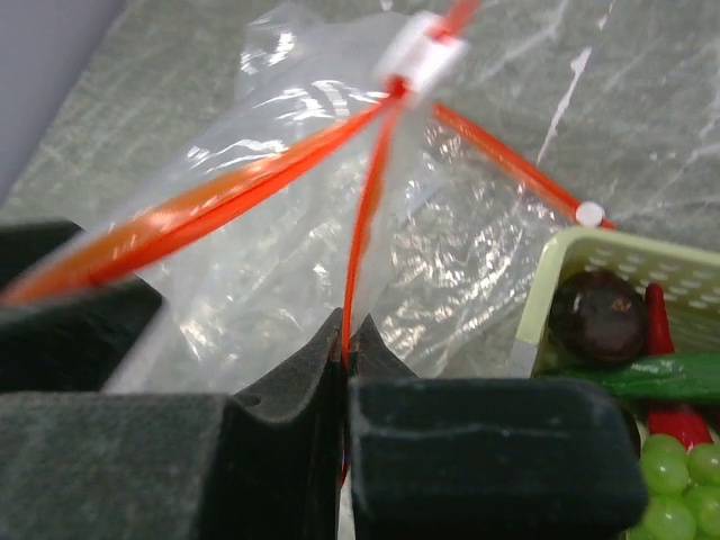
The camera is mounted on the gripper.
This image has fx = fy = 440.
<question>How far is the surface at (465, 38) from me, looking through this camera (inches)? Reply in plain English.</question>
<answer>Seen from the camera, the surface at (465, 38) lies at a depth of 14.3 in.</answer>
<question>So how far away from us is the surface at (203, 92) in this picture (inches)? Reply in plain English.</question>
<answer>The estimated depth of the surface at (203, 92) from the camera is 17.1 in.</answer>
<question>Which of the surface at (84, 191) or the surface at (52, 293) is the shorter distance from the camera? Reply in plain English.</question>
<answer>The nearer to the camera, of the surface at (84, 191) and the surface at (52, 293), is the surface at (52, 293).</answer>
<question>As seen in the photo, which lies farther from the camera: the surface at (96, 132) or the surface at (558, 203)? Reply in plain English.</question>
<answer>As for the surface at (96, 132) and the surface at (558, 203), the farther away is the surface at (96, 132).</answer>
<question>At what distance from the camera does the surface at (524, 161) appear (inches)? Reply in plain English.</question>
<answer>Relative to the camera, the surface at (524, 161) sits at a depth of 12.6 in.</answer>
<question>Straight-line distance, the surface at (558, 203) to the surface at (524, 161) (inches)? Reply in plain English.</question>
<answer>Straight-line distance, the surface at (558, 203) to the surface at (524, 161): 1.6 in.</answer>
